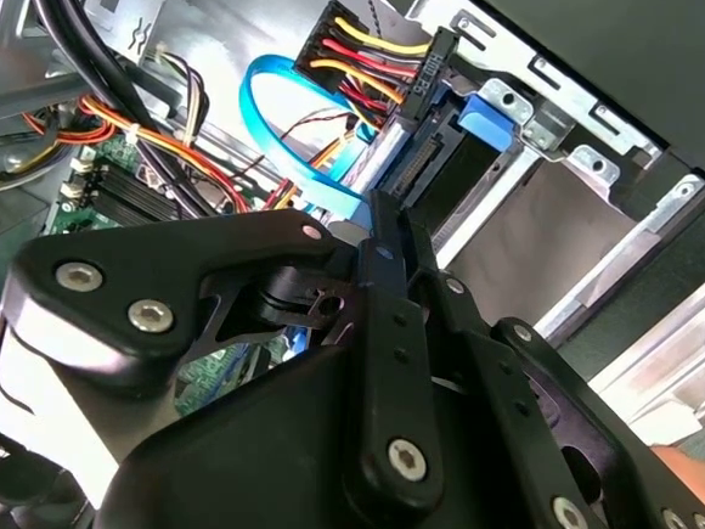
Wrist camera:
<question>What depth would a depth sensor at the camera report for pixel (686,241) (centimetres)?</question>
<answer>~14.1 centimetres</answer>
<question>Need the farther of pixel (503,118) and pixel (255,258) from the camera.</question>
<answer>Pixel (503,118)</answer>
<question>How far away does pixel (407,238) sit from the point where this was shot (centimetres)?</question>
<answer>~13.8 centimetres</answer>
